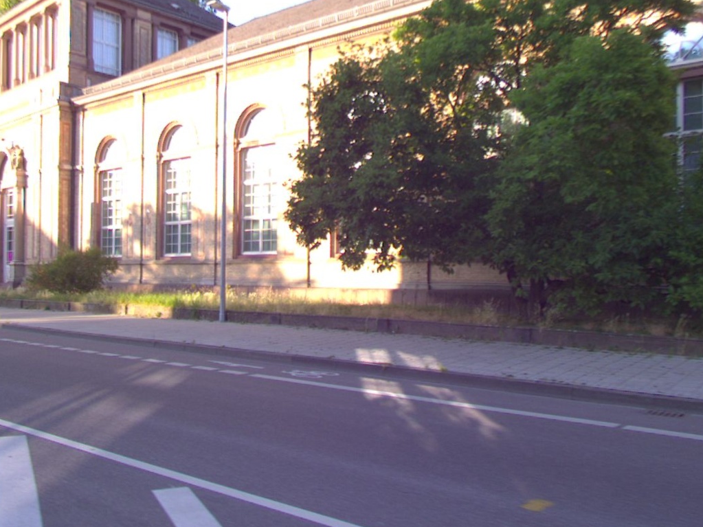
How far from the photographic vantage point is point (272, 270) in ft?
84.3

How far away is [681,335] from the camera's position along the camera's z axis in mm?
12372

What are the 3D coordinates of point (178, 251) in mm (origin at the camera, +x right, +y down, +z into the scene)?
(-7592, -519, 29493)

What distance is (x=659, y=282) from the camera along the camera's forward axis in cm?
1323

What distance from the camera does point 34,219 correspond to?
34.8 m

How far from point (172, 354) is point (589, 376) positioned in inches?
311

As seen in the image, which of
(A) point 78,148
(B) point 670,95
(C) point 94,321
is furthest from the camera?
(A) point 78,148

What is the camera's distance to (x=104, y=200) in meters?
32.9

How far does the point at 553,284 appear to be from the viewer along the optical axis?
1554cm

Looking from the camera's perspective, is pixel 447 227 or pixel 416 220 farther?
pixel 447 227

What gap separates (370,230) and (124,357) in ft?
19.3

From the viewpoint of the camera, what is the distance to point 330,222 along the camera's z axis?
16626 mm

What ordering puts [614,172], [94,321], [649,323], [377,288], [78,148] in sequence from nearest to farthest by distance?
[614,172] < [649,323] < [94,321] < [377,288] < [78,148]

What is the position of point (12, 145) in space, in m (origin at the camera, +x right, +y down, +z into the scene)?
(-18.95, -6.40, 36.93)

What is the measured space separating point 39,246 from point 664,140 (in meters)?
31.4

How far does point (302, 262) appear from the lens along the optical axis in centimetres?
2470

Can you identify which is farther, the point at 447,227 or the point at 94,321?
the point at 94,321

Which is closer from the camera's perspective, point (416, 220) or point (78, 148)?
point (416, 220)

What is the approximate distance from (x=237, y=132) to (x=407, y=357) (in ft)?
57.7

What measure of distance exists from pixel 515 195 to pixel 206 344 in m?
7.22

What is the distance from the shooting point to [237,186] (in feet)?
89.3

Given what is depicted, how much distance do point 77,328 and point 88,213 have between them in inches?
646

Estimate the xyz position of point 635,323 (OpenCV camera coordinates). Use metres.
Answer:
(5.78, 1.18, 14.50)
